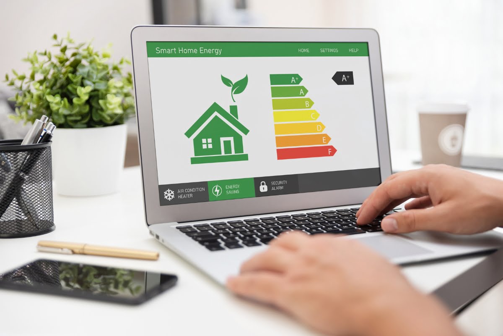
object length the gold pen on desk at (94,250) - 13.6 cm.
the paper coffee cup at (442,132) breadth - 10.2 cm.
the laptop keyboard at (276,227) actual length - 25.9 cm.
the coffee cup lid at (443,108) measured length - 8.7 cm.
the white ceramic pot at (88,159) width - 12.6 cm.
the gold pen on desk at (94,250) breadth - 1.0 cm.
